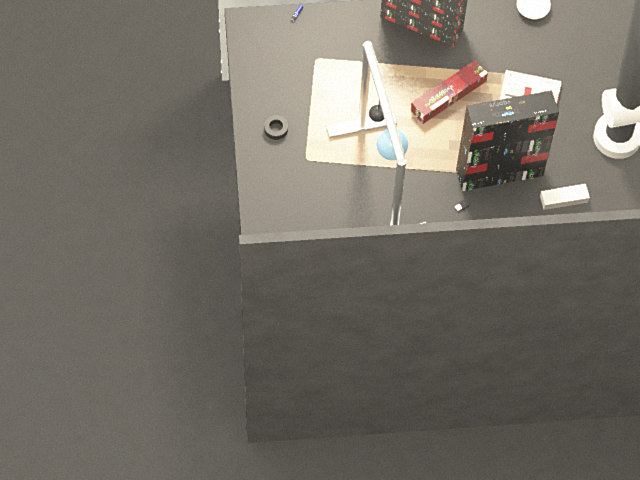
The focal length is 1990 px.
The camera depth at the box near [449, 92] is 4.6 m.
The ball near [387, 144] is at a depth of 4.2 m.
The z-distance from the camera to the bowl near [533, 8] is 4.7 m.
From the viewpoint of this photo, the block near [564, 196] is 4.5 m away.
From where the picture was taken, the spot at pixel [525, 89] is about 4.6 m away.
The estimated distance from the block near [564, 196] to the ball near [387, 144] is 0.5 m.
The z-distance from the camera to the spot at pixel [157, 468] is 4.8 m.
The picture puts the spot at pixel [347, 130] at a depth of 4.5 m.
